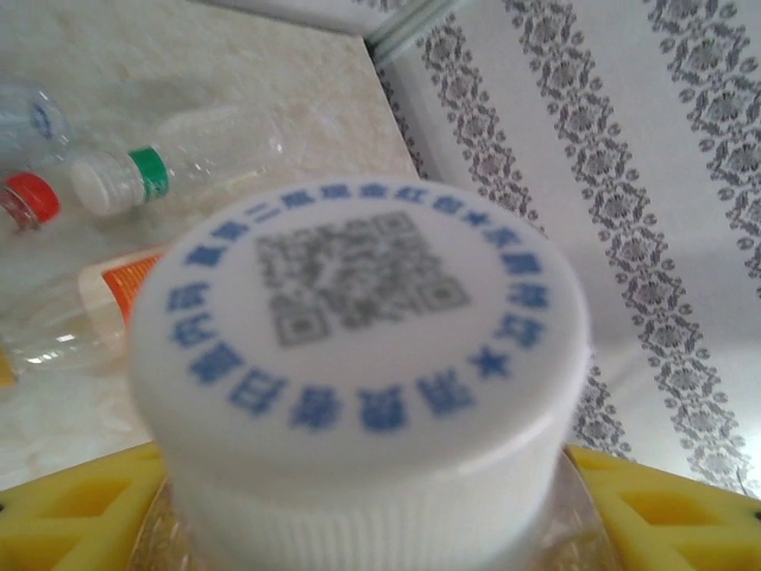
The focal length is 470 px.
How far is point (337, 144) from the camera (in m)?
0.544
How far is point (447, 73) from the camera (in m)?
0.668
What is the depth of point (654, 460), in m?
0.640
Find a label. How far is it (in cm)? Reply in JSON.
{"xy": [151, 167], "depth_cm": 31.6}
